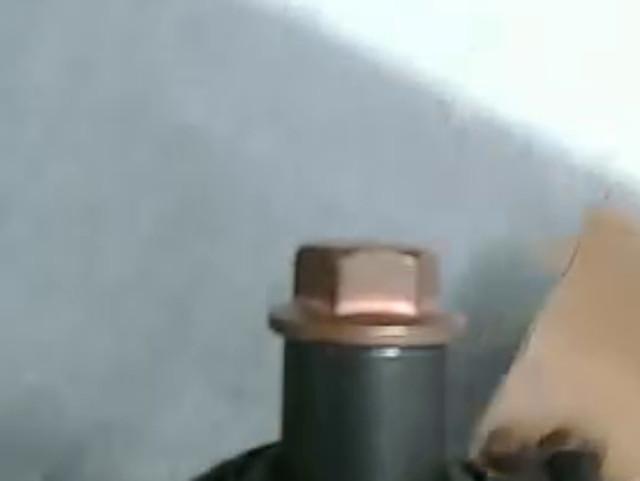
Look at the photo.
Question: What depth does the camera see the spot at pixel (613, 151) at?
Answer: Around 17.9 inches.

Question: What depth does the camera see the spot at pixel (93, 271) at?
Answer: Around 12.2 inches.

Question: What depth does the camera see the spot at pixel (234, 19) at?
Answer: Around 18.1 inches.

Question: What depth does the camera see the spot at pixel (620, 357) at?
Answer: Around 13.5 inches.

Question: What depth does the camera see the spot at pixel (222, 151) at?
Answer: Around 14.9 inches.

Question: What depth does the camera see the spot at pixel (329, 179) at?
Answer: Around 15.1 inches.

